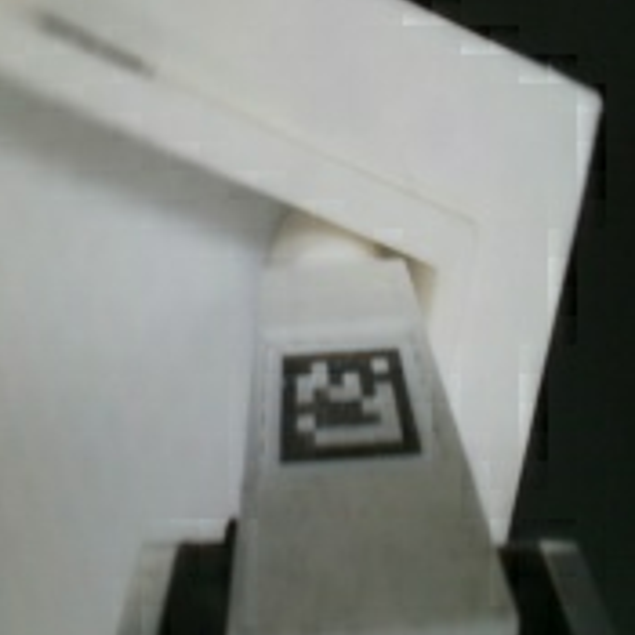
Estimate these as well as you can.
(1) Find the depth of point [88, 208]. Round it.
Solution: Roughly 15 cm
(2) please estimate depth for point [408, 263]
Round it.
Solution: Roughly 12 cm
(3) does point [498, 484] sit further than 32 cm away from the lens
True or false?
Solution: False
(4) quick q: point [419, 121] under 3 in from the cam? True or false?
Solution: False
